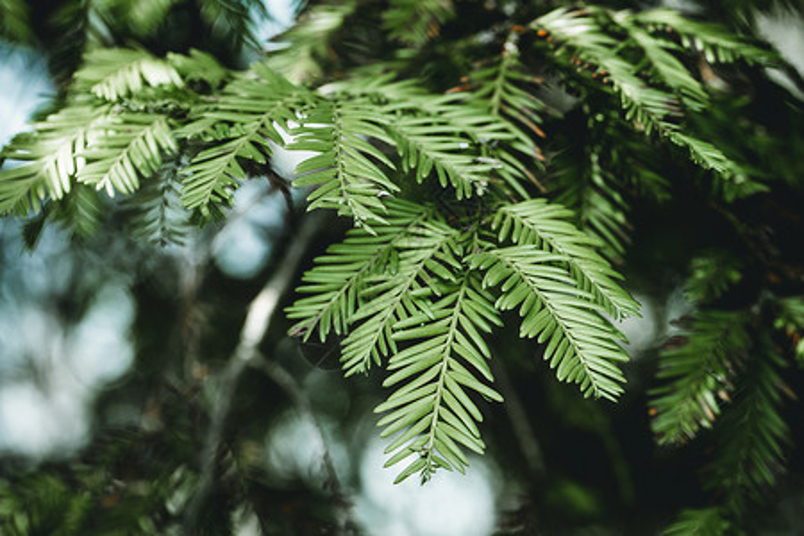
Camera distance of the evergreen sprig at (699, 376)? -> 394 mm.
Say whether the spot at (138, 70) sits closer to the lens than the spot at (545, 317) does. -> No.
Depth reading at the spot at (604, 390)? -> 296 mm.
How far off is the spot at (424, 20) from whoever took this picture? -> 466 mm.
